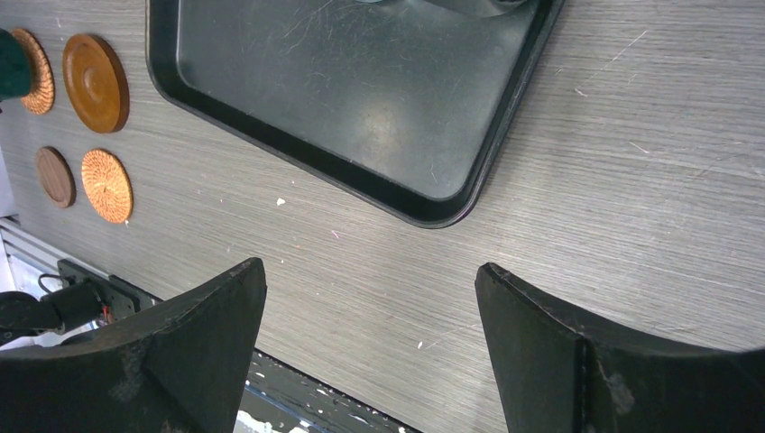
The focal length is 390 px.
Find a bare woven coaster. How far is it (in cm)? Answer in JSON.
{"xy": [105, 176], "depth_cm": 50.0}
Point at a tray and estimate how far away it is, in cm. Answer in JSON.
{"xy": [373, 89], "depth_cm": 29.8}
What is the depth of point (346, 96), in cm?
31.0
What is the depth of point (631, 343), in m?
0.071
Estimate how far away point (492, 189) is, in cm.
27.8
